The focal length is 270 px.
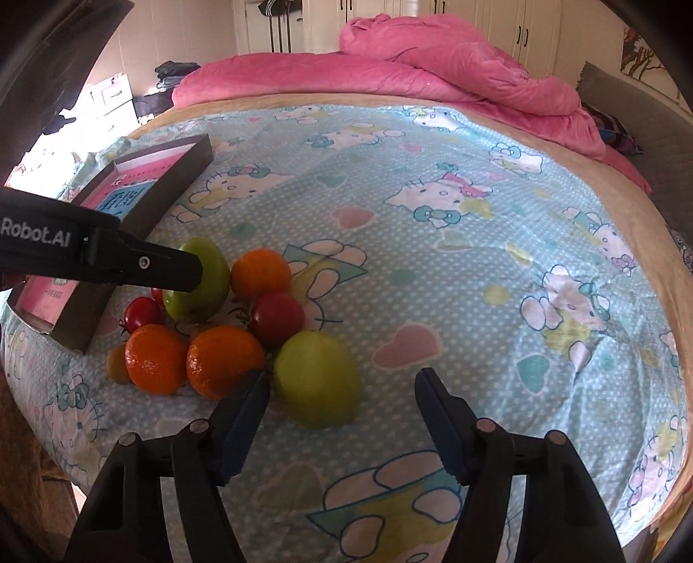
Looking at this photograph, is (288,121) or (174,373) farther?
(288,121)

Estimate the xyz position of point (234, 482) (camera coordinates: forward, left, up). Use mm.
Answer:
(97, 51, -84)

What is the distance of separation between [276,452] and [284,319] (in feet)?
0.223

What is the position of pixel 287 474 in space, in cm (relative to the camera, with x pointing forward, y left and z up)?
(10.0, 2.5, -7.7)

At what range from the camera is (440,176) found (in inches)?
9.80

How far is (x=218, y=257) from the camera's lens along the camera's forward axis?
0.460ft

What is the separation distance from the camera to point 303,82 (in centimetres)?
51.0

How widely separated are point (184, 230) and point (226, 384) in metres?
0.162

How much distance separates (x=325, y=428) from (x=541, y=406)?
0.119 m

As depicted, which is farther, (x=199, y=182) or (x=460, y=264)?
(x=199, y=182)

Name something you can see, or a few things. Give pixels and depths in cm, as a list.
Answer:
- smaller green fruit (318, 381): 10.2 cm
- pink duvet (433, 82): 46.1 cm
- large green fruit (208, 277): 13.1 cm

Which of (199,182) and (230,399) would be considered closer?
(230,399)

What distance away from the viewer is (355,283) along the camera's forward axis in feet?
0.557

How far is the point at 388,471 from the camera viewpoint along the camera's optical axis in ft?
0.320

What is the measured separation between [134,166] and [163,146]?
0.248 feet

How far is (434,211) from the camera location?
8.38 inches

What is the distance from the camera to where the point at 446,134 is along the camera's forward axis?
0.335 meters

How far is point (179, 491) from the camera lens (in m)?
0.043
